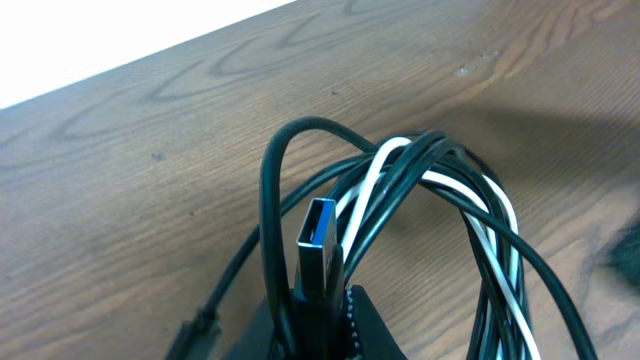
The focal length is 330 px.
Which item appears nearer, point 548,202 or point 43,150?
point 548,202

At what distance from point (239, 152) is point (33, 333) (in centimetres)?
22.8

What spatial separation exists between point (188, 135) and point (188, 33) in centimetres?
21.0

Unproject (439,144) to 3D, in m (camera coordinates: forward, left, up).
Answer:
(0.110, -0.040, 0.012)

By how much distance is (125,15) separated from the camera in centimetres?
42.4

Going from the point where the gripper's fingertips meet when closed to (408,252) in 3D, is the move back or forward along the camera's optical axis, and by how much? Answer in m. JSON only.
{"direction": "forward", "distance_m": 0.188}

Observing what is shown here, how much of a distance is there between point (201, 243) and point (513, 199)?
0.974 feet

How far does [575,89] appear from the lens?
39.4 cm

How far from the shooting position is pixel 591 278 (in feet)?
0.868

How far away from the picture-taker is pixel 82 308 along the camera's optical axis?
0.869 ft

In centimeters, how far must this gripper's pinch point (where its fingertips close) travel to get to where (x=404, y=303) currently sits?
18.8

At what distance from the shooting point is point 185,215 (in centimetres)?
31.2

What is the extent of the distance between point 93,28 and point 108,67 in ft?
0.176

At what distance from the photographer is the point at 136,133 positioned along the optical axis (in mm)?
377

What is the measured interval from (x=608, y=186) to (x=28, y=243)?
558 millimetres

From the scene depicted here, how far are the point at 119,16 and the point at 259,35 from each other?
7.20 inches

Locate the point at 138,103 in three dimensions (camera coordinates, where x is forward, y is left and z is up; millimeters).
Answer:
(407, 233, 98)

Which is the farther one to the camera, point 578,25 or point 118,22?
point 578,25

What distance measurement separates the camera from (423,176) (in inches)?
4.31

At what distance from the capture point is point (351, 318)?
2.74 inches

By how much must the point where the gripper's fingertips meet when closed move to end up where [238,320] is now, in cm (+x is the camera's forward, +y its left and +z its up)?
(16.1, 6.6, -7.7)

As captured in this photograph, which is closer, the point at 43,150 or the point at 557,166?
the point at 557,166

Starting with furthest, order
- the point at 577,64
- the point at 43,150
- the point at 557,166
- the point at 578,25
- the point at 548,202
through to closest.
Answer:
the point at 578,25 > the point at 577,64 > the point at 43,150 > the point at 557,166 > the point at 548,202

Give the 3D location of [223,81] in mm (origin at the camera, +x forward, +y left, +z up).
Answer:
(425, 131, 131)

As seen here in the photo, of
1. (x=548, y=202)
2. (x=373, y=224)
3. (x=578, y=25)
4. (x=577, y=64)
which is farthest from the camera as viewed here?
(x=578, y=25)

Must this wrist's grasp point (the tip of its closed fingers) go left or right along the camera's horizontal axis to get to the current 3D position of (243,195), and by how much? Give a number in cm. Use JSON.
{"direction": "left", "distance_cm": 7.8}

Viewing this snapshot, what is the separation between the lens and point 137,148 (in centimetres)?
36.3
